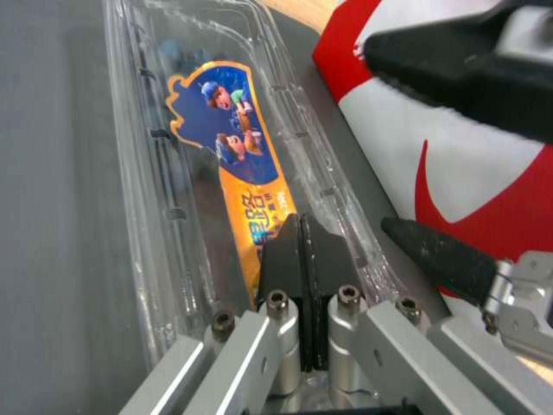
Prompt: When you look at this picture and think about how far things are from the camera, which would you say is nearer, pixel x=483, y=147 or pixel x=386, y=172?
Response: pixel x=483, y=147

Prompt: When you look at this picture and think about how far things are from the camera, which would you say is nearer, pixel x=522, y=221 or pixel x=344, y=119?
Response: pixel x=522, y=221

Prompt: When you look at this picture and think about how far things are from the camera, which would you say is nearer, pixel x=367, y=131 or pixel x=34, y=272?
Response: pixel x=34, y=272

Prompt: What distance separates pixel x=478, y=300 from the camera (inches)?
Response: roughly 5.4 in

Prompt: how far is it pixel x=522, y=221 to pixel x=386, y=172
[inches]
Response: roughly 4.1 in

